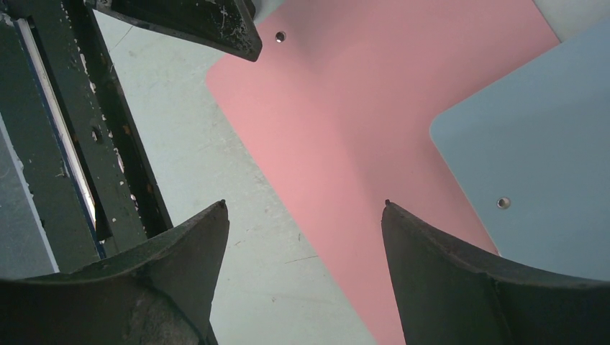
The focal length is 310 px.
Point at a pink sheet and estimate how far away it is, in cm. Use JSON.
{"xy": [331, 107], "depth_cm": 23.8}
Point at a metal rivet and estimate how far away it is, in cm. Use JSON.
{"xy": [503, 203], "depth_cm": 20.7}
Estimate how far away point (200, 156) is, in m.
0.273
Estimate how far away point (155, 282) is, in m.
0.076
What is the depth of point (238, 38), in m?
0.175
